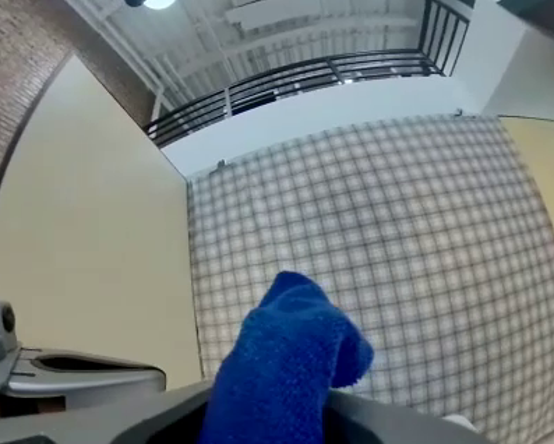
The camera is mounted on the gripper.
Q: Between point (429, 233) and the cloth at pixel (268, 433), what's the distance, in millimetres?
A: 895mm
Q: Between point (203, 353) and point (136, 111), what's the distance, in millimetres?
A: 3024mm
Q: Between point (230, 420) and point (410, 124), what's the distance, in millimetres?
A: 1204mm
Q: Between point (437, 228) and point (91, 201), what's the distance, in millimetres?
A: 1142mm
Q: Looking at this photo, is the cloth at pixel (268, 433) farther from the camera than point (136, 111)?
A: no
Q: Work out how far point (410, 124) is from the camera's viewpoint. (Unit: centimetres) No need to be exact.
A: 92cm
